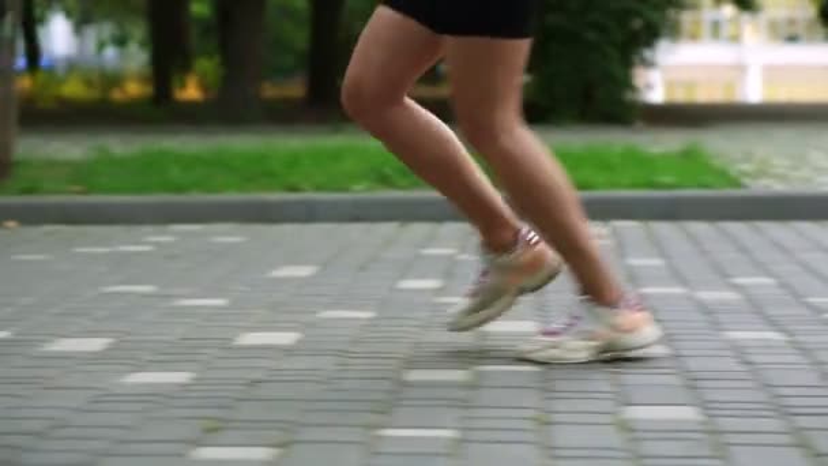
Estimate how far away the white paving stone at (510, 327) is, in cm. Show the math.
Edges: (483, 326), (539, 326)
True size ≈ 19.3 cm
Size in pixels = 539 − 483 = 56 px
Focal length ≈ 2970 px
Depth = focal length × true size ÷ size in pixels = 2970 × 19.3 ÷ 56 = 1023.6 cm
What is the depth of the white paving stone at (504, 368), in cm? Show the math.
Edges: (475, 368), (541, 368)
True size ≈ 19.5 cm
Size in pixels = 541 − 475 = 66 px
Depth = focal length × true size ÷ size in pixels = 2970 × 19.5 ÷ 66 = 877.5 cm
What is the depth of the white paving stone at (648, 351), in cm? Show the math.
Edges: (625, 354), (672, 351)
True size ≈ 14.7 cm
Size in pixels = √((672 − 625)² + (354 − 351)²) = 47 px
Depth = focal length × true size ÷ size in pixels = 2970 × 14.7 ÷ 47 = 928.9 cm
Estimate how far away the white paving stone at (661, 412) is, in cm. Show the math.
Edges: (621, 412), (701, 413)
True size ≈ 20.8 cm
Size in pixels = √((701 − 621)² + (413 − 412)²) = 80 px
Depth = focal length × true size ÷ size in pixels = 2970 × 20.8 ÷ 80 = 772.2 cm
